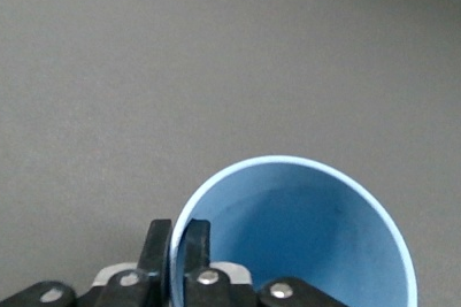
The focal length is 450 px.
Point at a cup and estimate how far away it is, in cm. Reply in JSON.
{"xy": [289, 216], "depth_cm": 18.5}
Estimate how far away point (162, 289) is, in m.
0.13
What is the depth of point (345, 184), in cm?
15.6
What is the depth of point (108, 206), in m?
0.29
